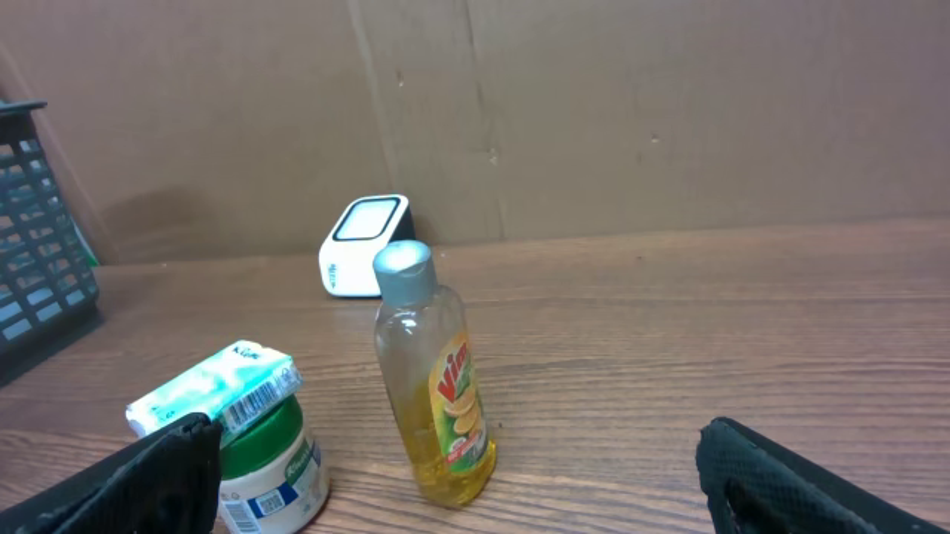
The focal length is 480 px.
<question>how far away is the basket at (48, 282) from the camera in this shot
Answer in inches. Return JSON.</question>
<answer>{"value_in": 22.5}</answer>
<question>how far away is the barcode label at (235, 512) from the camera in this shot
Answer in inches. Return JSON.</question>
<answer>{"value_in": 10.9}</answer>
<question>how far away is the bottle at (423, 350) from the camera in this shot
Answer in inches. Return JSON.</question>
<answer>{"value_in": 10.0}</answer>
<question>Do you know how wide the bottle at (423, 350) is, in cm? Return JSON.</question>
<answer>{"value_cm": 4.9}</answer>
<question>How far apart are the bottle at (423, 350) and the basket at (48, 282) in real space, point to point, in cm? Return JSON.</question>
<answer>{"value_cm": 57.7}</answer>
